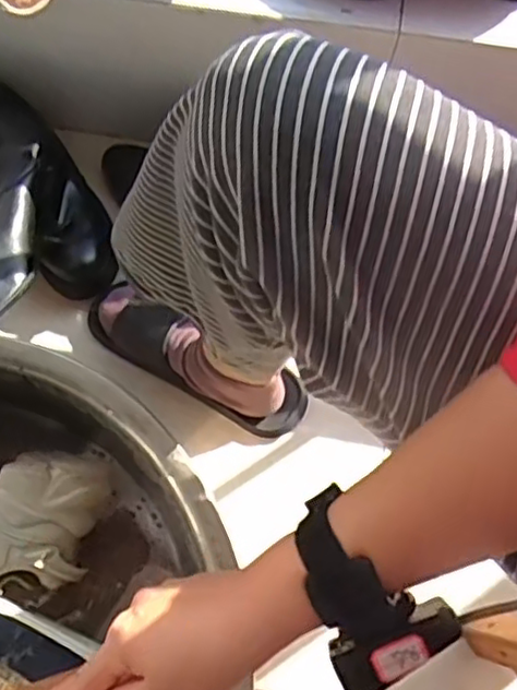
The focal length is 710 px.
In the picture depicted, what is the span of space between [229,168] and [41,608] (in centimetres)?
52.5

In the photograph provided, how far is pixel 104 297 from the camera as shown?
83.1 cm

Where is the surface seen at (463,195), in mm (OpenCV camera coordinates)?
(97, -71, 344)

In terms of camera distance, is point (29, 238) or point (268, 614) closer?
point (268, 614)

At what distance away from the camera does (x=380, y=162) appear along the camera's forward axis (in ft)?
1.097

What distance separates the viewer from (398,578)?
0.355 meters

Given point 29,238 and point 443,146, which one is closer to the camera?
point 443,146

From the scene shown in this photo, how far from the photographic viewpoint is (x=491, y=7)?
2.371 ft

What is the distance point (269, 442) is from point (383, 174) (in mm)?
506

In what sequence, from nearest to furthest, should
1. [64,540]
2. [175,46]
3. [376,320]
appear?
[376,320] < [64,540] < [175,46]

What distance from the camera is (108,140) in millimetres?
940

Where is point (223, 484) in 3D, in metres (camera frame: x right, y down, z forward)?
(-0.041, 0.157, 0.810)

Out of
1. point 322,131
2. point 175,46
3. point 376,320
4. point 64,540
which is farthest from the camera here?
point 175,46

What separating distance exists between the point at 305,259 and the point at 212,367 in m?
0.365

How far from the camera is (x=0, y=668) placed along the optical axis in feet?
1.740

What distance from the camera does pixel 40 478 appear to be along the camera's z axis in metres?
0.667

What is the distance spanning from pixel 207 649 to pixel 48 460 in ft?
1.231

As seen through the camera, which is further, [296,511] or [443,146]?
[296,511]

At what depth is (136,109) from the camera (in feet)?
2.946

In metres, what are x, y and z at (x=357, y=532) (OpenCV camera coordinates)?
(0.048, 0.092, 0.359)

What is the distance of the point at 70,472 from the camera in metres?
0.673

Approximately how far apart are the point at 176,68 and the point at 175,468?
46.8cm

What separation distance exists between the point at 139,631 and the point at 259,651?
2.68 inches
